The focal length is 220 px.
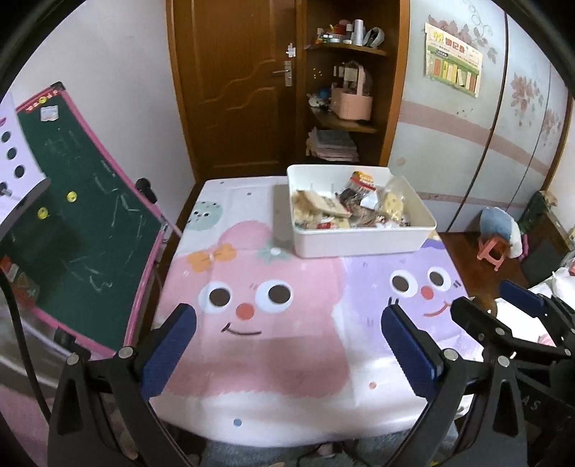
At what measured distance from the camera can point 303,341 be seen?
33.9 centimetres

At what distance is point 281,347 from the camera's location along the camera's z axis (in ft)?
1.091

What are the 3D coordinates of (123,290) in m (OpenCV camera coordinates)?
(-0.453, 0.131, 0.486)

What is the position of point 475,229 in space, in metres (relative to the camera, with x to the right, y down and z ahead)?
(1.655, -0.130, 1.403)

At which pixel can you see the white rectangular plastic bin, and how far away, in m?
(363,241), 0.414 m

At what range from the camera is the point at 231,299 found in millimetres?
394

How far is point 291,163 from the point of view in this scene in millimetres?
1698

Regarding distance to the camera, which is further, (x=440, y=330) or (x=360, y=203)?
(x=360, y=203)

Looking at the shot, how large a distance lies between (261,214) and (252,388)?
0.397 meters

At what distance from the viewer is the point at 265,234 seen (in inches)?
19.88

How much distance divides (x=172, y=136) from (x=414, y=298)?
1.598 metres

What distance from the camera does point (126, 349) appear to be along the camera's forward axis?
2.49 inches

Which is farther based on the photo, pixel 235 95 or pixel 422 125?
pixel 235 95

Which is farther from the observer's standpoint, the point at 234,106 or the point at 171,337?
the point at 234,106

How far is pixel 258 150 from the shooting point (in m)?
1.597

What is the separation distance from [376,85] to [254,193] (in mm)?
866

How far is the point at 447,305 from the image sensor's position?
1.179ft

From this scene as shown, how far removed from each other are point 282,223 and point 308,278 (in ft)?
0.541
